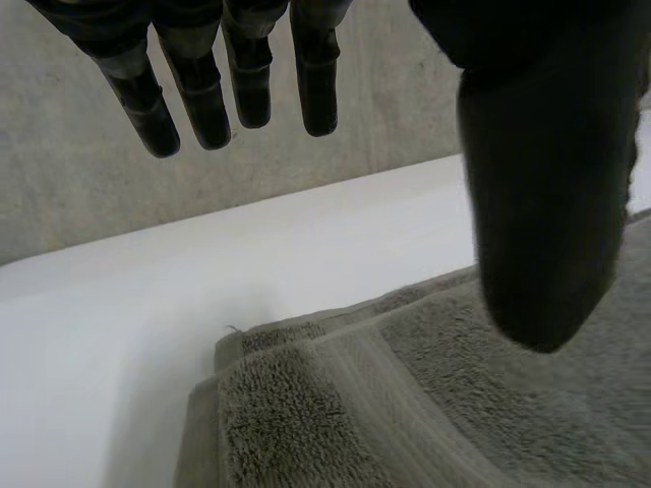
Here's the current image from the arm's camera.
point x=224, y=209 or point x=450, y=226 nearer to camera
Use a full sentence.
Of point x=450, y=226 and point x=224, y=209, the one nearer the lens is point x=450, y=226.
Quick check: how far is point x=224, y=209 from point x=170, y=178? Use a full sentence.
Measured in 3D, the distance from point x=224, y=209 to point x=170, y=178 is 85 mm.
For this photo, is point x=236, y=167 or point x=82, y=265 closer to the camera? Use a full sentence.
Checking point x=236, y=167 against point x=82, y=265, the one with less depth is point x=82, y=265.
Tell me how much more distant point x=170, y=178 is than point x=38, y=442. Use a full sentence.
Depth-wise, point x=170, y=178 exceeds point x=38, y=442 by 337 mm.
Work out how far point x=456, y=151 is from the camera's viewpoint. Use a full sentence.
Point x=456, y=151 sits 697 mm from the camera.
